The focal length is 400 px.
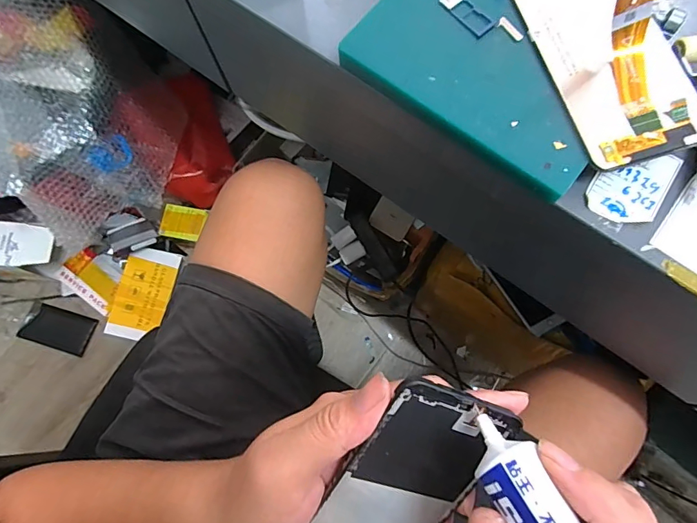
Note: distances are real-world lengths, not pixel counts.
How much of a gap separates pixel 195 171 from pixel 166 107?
154 millimetres

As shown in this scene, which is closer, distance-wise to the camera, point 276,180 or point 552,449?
point 552,449

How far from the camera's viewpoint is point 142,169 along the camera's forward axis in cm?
75.9

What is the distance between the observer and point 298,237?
1.389ft

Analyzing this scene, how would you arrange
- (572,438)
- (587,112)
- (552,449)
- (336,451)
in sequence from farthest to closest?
(572,438) > (587,112) > (336,451) > (552,449)

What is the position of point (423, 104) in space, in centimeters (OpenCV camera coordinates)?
(4.6, -9.6, 24.7)

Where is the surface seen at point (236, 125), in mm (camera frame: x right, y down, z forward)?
(-272, -331, 990)

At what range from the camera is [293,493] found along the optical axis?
186 mm

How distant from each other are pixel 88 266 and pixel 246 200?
779 millimetres

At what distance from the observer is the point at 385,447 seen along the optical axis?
7.71 inches

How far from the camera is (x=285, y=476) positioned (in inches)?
7.28

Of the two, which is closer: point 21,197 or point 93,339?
point 21,197

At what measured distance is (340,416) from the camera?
187mm

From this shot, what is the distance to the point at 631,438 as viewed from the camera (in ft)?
1.373

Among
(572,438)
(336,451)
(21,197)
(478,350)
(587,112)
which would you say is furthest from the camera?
(478,350)

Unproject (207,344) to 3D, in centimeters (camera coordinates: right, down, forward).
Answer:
(-13.3, 7.9, 38.7)

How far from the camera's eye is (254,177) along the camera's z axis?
1.385ft

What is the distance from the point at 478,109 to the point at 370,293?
65.4 centimetres

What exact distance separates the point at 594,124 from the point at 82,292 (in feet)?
3.517

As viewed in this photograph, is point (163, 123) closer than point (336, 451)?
No

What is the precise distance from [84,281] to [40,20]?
0.556 meters

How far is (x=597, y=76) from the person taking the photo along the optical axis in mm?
235

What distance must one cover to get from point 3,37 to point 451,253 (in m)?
0.808
